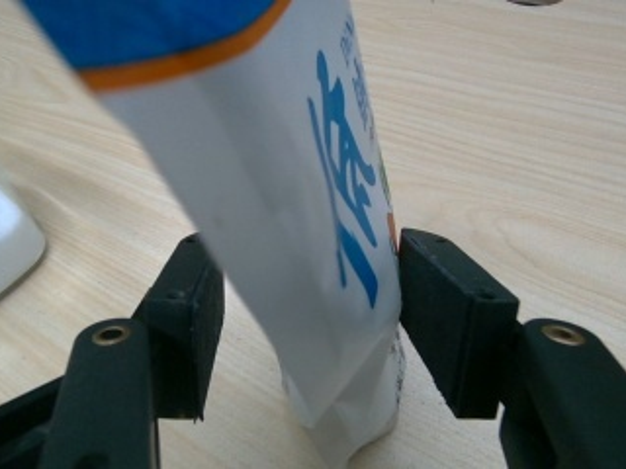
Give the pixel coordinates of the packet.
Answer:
(292, 213)

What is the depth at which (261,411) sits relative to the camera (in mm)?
155

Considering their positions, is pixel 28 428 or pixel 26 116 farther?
pixel 26 116

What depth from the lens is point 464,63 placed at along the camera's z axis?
0.30m

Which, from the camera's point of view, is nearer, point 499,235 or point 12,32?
point 499,235

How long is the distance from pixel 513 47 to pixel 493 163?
12.7cm

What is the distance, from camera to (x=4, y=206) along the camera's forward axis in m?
0.18

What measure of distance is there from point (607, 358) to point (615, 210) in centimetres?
17.9

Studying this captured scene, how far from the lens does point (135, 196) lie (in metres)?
0.23

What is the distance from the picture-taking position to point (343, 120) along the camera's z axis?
0.09 meters

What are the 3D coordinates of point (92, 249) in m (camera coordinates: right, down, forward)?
(-0.110, 0.007, 0.204)

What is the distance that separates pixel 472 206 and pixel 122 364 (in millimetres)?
191

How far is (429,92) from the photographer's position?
27.8 cm

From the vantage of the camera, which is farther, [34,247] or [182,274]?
[34,247]

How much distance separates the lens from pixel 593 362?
0.212 feet

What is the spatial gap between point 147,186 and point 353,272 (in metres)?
0.19

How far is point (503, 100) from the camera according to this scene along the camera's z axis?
0.27 m

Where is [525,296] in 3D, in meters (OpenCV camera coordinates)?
(0.087, 0.026, 0.184)
